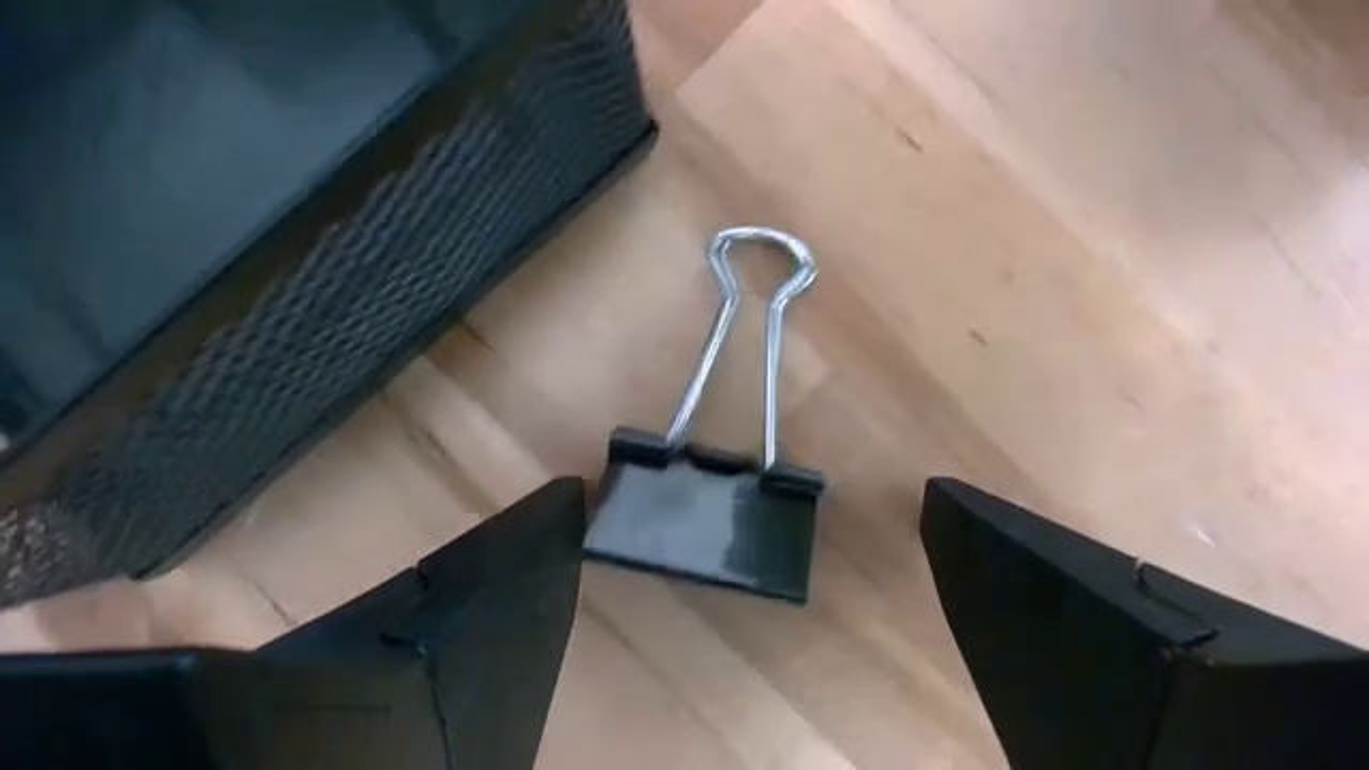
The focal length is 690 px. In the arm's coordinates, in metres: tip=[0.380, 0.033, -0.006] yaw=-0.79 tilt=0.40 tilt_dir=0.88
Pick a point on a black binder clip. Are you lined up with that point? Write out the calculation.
Black binder clip: at (706, 520)
Where the gripper would land: (765, 502)
Gap right in the picture ~ -0.009 m
Gap up in the picture ~ -0.002 m
Picture right, in the arm's axes = (cos(yaw), sin(yaw)) = (cos(-0.79), sin(-0.79)) = (0.704, -0.710)
Picture up, in the arm's axes = (-sin(yaw), cos(yaw)) = (0.710, 0.704)
Move = gap right * picture right + gap up * picture up = -0.009 * (0.704, -0.710) + (-0.002) * (0.710, 0.704) = (-0.008, 0.005) m
Goal = tip + move = (0.380, 0.033) + (-0.008, 0.005) = (0.372, 0.038) m
Distance to move = sqrt((-0.008)**2 + 0.005**2) = 0.009 m
Lined up (within 0.02 m)? 0.009 < 0.02, so yes
